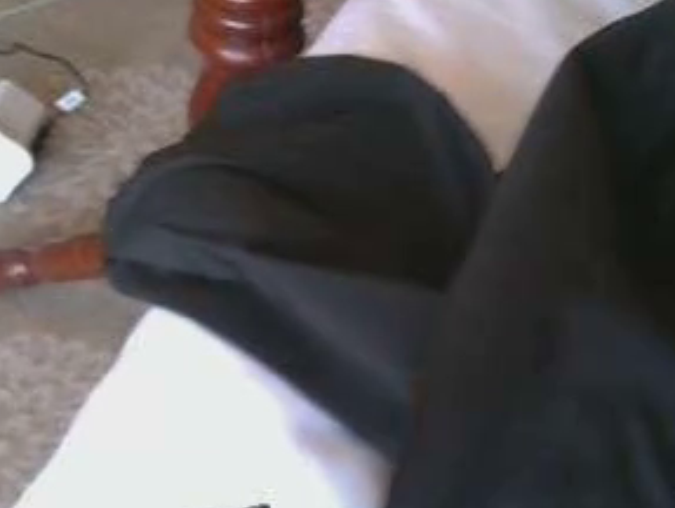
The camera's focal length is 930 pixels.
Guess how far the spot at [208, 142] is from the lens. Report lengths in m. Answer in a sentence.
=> The range from the camera to the spot at [208, 142] is 0.383 m.
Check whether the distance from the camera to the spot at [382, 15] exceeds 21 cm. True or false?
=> True
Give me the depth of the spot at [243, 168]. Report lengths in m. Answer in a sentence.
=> From the viewpoint of this photo, the spot at [243, 168] is 0.361 m away.
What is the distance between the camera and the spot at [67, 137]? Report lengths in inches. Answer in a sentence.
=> The camera sees the spot at [67, 137] at a depth of 56.1 in.
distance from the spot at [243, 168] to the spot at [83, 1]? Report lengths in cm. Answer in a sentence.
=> Measured in 3D, the distance from the spot at [243, 168] to the spot at [83, 1] is 148.5 cm.
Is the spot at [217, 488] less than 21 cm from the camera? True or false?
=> False
